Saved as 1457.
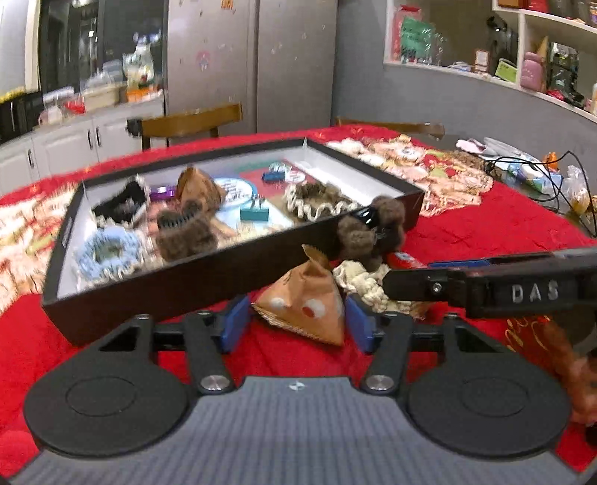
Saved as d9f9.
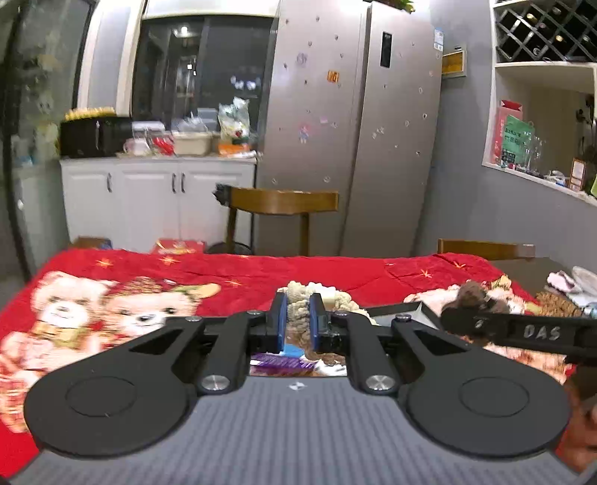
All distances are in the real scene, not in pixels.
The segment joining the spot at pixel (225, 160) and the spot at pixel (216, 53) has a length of 91.0 cm.
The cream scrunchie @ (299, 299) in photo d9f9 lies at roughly 14.2 cm from the camera.
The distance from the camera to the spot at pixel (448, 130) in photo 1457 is 98.8 cm.
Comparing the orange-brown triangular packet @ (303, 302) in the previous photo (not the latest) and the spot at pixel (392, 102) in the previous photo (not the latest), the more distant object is the spot at pixel (392, 102) in the previous photo (not the latest).
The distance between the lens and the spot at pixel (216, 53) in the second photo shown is 166.7 cm.
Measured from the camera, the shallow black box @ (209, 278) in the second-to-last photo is 16.0 cm away.
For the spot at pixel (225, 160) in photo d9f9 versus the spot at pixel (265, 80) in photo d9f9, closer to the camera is the spot at pixel (265, 80) in photo d9f9.
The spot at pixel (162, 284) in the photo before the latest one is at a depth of 14.3 cm.
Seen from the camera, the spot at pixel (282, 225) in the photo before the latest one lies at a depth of 24.8 cm.
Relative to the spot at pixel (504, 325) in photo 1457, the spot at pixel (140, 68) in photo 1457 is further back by 118.2 cm.
